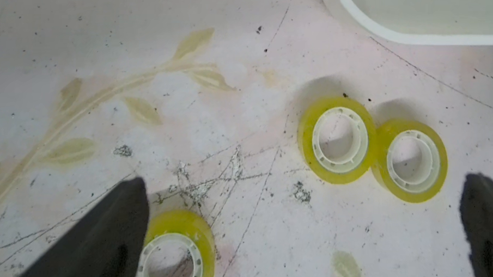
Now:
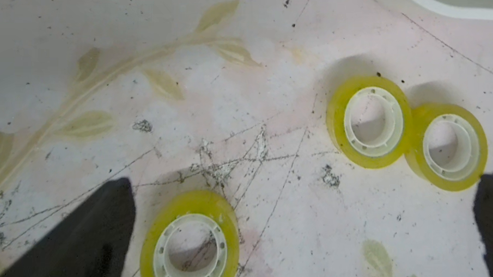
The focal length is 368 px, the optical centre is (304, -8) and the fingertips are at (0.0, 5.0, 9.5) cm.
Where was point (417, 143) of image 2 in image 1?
[382, 158]
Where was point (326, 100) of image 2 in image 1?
[297, 120]
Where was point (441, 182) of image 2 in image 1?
[405, 194]
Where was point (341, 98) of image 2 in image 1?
[310, 118]
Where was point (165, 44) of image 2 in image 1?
[144, 73]
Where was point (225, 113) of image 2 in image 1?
[201, 136]
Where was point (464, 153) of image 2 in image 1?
[426, 166]
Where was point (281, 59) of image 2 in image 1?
[254, 83]
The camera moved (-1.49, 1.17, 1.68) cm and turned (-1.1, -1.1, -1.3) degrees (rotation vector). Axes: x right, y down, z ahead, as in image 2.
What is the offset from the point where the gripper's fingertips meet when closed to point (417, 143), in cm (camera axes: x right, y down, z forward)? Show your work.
Match in image 1: (382, 158)
Lens distortion: small
Without the rotation = (382, 158) rotated by (1.1, 1.1, 1.3) degrees = (385, 152)
Parallax in x = 385 - 417 = -32 px
Pixels from centre = 385 - 304 = 81 px
Depth = (focal length * move right - pixels from centre * move ahead) / parallax = (368 * (-1.49) - 81 * 1.68) / (-32) = (-548.32 - 136.08) / (-32) = -684.4 / (-32) = 21.4 cm
Right of the camera: about 6.6 cm
Down from the camera: about 8.2 cm
From the fingertips = (right, down, depth) - fingertips = (6.6, 8.2, 21.4) - (0.0, 5.0, 9.5) = (6.6, 3.2, 11.9) cm
Would closing now pinch that exact spot? no
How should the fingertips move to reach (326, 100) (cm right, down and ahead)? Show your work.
Match in image 1: (297, 120)
Lens distortion: small
Without the rotation = (297, 120) rotated by (1.1, 1.1, 1.3) degrees = (301, 112)
Parallax in x = 301 - 326 = -25 px
Pixels from centre = 301 - 304 = -3 px
Depth = (focal length * move right - pixels from centre * move ahead) / parallax = (368 * (-1.49) - (-3) * 1.68) / (-25) = (-548.32 - (-5.04)) / (-25) = -543.28 / (-25) = 21.7 cm
Right of the camera: about 1.3 cm
Down from the camera: about 6.0 cm
From the fingertips = (right, down, depth) - fingertips = (1.3, 6.0, 21.7) - (0.0, 5.0, 9.5) = (1.3, 1.0, 12.2) cm
Would closing now pinch that exact spot? no
